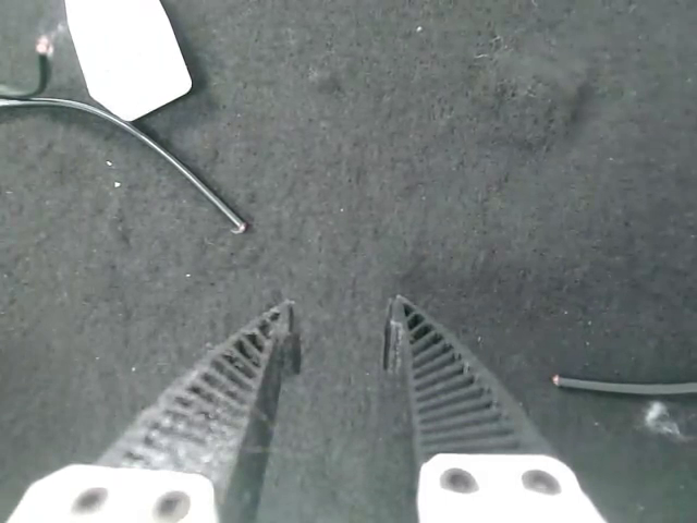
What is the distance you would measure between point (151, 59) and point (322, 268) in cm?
9.0

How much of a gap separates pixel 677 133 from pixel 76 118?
209 mm

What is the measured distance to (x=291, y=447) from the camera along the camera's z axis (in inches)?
6.40

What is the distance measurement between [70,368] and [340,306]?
0.101m

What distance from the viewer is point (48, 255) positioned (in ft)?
0.605

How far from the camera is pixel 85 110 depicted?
18.7 centimetres

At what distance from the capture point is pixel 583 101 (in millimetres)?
160

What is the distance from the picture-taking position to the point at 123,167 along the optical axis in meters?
0.184

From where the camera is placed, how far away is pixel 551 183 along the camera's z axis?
0.159 m

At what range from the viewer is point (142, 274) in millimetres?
178

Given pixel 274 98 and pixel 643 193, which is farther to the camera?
pixel 274 98

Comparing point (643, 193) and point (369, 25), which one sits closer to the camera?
point (643, 193)

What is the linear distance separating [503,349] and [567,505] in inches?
3.30

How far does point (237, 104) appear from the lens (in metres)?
0.180

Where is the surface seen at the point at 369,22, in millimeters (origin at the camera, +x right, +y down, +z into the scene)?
(10, -82, 175)

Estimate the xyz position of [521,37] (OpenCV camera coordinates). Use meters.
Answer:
(0.060, -0.073, 0.166)

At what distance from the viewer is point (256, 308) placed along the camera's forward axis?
17.0 centimetres

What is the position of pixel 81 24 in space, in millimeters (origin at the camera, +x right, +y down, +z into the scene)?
(-90, -80, 171)

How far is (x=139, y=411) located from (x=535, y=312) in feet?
0.449

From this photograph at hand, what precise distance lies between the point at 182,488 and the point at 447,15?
0.163 m

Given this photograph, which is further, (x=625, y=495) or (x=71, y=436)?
(x=71, y=436)
